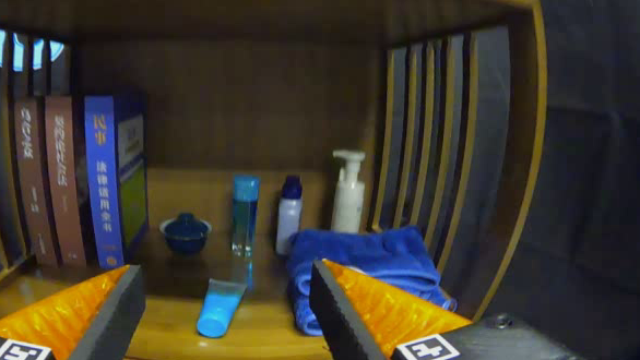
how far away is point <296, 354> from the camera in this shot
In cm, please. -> roughly 31.7 cm
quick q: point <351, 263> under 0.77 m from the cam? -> yes
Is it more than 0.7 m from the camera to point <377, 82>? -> no
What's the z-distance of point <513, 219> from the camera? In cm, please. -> roughly 30.2 cm
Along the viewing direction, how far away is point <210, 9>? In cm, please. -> roughly 28.4 cm
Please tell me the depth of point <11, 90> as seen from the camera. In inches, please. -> roughly 11.5 in
